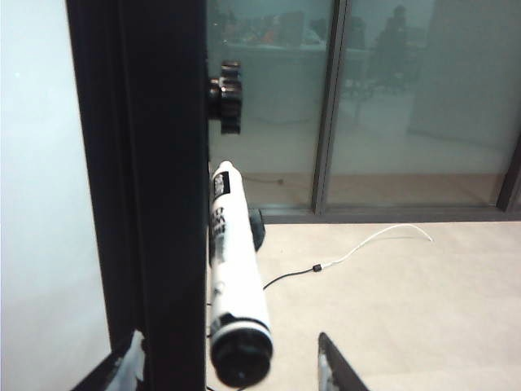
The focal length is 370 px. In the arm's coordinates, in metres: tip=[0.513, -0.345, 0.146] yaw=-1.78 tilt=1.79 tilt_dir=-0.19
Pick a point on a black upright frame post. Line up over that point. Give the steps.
Black upright frame post: at (154, 186)
Spot straight below the gripper: (230, 338)
Error right in the picture: about -0.026 m
Error up in the picture: about 0.028 m
Picture right, in the arm's axes = (cos(yaw), sin(yaw)) = (cos(-1.78), sin(-1.78)) = (-0.208, -0.978)
Picture up, in the arm's axes = (-sin(yaw), cos(yaw)) = (0.978, -0.208)
Move = error right * picture right + error up * picture up = -0.026 * (-0.208, -0.978) + 0.028 * (0.978, -0.208) = (0.033, 0.020) m
Goal = tip + move = (0.513, -0.345) + (0.033, 0.020) = (0.546, -0.325) m
Distance to move = sqrt(0.033^2 + 0.020^2) = 0.039 m
Lined up before the move (within 0.02 m)? 0.039 >= 0.02, so no
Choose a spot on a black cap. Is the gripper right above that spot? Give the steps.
Black cap: at (242, 358)
Spot straight below the gripper: (230, 338)
Error right in the picture: about 0.004 m
Error up in the picture: about -0.009 m
Picture right, in the arm's axes = (cos(yaw), sin(yaw)) = (cos(-1.78), sin(-1.78)) = (-0.208, -0.978)
Picture up, in the arm's axes = (-sin(yaw), cos(yaw)) = (0.978, -0.208)
Move = error right * picture right + error up * picture up = 0.004 * (-0.208, -0.978) + (-0.009) * (0.978, -0.208) = (-0.010, -0.002) m
Goal = tip + move = (0.513, -0.345) + (-0.010, -0.002) = (0.503, -0.347) m
Distance to move = sqrt((-0.010)^2 + (-0.002)^2) = 0.010 m
Lined up (within 0.02 m)? 0.010 < 0.02, so yes
